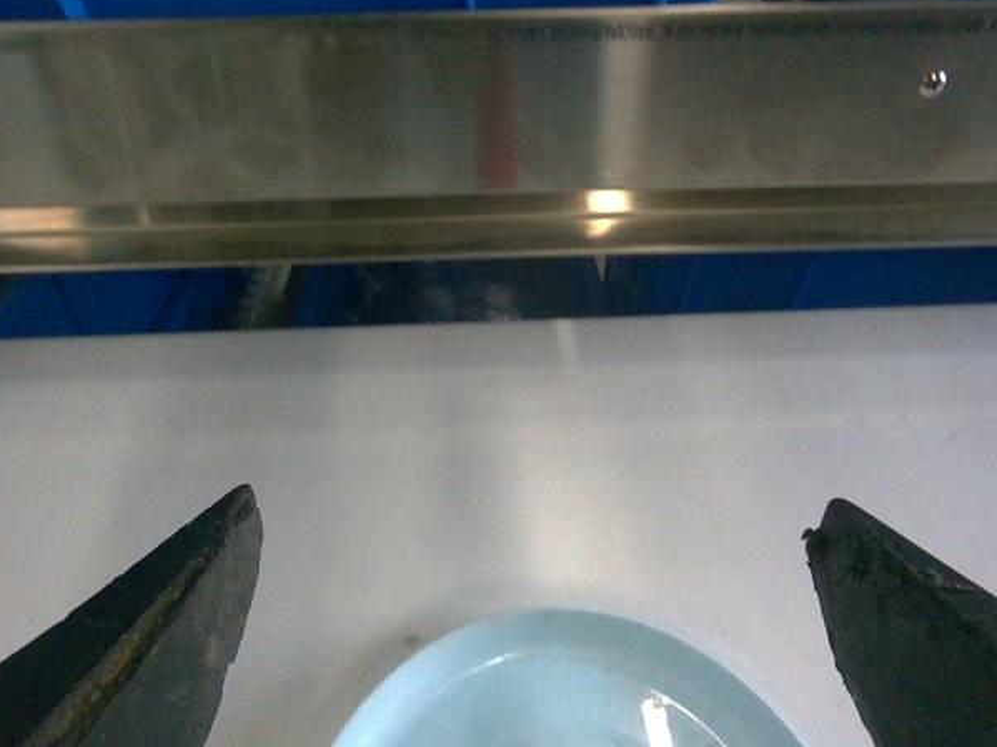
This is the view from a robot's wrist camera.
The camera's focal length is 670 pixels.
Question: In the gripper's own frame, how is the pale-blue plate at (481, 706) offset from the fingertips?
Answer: Left by 0.3 in, down by 6.4 in, forward by 2.7 in

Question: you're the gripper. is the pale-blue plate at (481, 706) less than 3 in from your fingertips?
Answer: No

